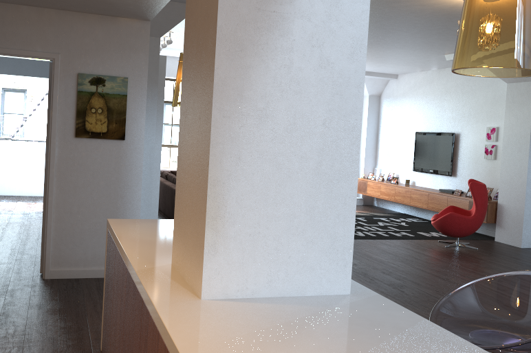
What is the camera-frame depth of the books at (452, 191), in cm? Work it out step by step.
Edges: (438, 191), (463, 192)
True size parallel to the image plane ≈ 45.1 cm
Size in the image = √((463 − 438)² + (192 − 191)²) = 25 px
Focal length ≈ 610 px
Distance from the camera = focal length × true size ÷ size in the image = 610 × 45.1 ÷ 25 = 1100.4 cm
